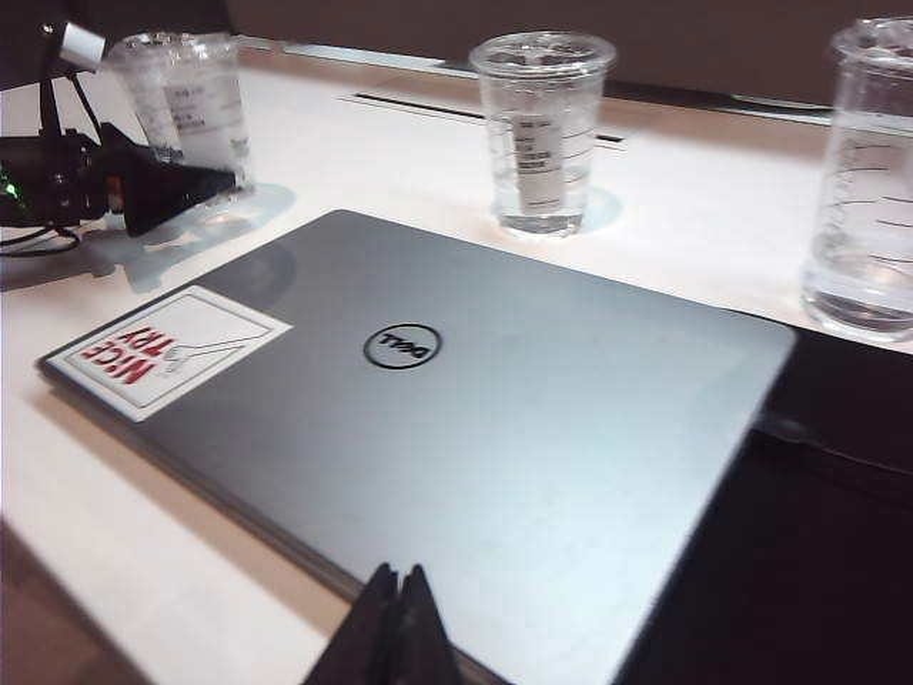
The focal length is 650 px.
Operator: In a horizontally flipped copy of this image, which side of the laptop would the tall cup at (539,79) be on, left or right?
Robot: left
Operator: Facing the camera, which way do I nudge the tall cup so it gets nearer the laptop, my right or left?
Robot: right
